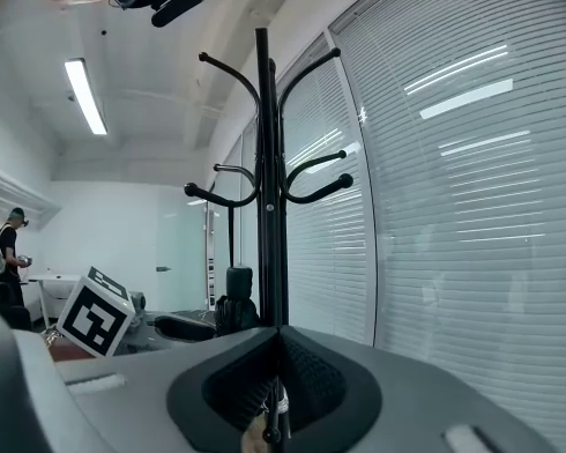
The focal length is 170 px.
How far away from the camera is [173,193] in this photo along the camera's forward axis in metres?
3.03

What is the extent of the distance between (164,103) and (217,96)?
34.05 inches

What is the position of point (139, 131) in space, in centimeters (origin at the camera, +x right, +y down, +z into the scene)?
(-263.7, -183.1, 251.8)

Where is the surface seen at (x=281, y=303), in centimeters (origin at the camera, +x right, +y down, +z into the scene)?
(-0.3, 12.9, 27.5)

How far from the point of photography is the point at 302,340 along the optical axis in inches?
3.27

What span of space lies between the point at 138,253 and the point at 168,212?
3.045 ft

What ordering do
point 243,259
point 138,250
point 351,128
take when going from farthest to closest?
point 138,250, point 243,259, point 351,128

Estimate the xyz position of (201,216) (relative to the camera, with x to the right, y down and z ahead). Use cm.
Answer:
(-158.5, -21.1, 323.6)

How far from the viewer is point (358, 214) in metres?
0.57

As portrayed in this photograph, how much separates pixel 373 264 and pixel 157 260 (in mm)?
3366

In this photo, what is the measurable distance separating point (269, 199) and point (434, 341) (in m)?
0.56

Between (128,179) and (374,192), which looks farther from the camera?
(128,179)

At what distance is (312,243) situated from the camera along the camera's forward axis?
75.6 centimetres

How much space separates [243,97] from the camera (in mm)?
1778

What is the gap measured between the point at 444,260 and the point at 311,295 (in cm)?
53.8

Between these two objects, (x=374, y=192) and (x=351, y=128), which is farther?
(x=351, y=128)

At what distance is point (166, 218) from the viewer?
2889 mm

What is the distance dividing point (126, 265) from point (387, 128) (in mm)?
3728

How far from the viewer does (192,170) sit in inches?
128.88

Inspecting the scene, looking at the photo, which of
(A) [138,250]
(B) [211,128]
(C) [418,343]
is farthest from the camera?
(B) [211,128]

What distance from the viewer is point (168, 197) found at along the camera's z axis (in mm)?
2962

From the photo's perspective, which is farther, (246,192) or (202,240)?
(202,240)

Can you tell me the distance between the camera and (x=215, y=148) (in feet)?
9.00
